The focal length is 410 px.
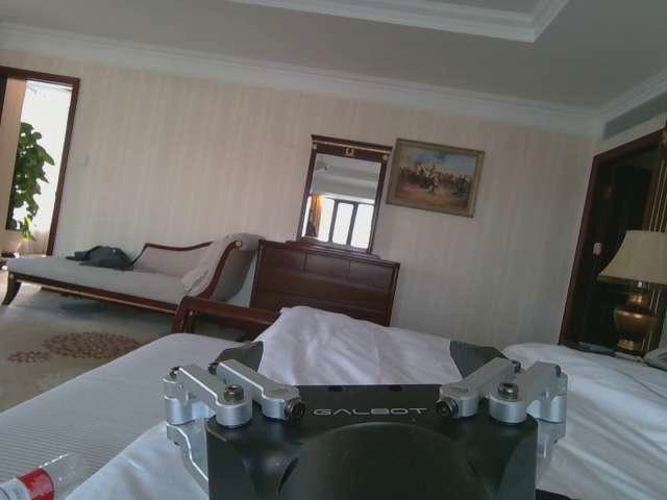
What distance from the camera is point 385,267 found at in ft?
10.760

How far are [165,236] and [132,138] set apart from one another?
3.237 ft

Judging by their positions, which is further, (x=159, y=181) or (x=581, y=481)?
(x=159, y=181)

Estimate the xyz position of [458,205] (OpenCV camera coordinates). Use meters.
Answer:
(1.096, -0.446, 3.691)

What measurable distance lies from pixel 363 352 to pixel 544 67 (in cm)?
284.3

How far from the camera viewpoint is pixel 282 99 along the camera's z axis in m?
3.779

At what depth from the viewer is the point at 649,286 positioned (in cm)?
233.9

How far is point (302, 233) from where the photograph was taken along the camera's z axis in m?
3.739

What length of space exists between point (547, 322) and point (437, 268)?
1.093 meters

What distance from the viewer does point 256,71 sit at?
3786 mm

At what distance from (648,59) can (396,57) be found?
170.3 centimetres

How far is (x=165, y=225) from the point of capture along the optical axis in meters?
3.840

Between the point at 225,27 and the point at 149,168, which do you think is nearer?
the point at 225,27

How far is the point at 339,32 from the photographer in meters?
3.009

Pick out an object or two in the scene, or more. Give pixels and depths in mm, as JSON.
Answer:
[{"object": "white bedding", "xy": [344, 345], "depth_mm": 1277}]

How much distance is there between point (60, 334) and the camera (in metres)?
2.752

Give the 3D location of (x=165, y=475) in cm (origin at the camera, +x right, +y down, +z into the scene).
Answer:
(-20.6, 26.5, 49.0)
